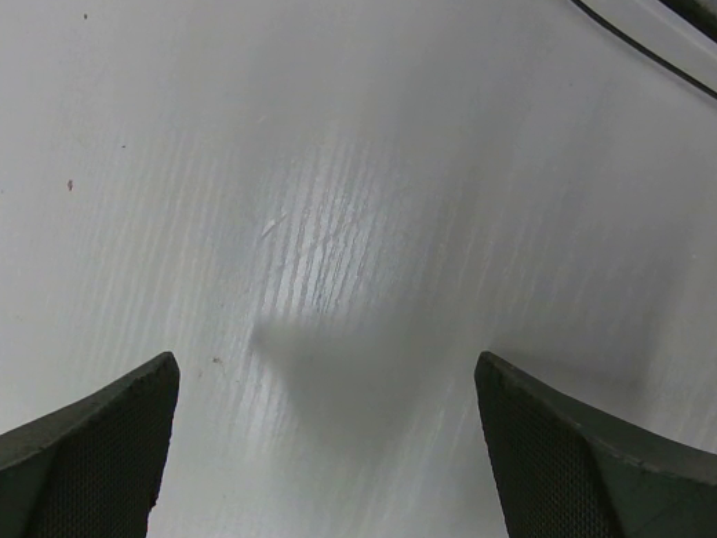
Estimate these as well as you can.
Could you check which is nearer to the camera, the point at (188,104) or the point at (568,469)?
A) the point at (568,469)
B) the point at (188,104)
A
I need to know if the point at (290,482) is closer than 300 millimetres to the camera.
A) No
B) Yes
B
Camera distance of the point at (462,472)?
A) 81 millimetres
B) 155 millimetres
B
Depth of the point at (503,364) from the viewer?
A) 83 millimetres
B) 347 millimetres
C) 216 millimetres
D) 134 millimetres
D
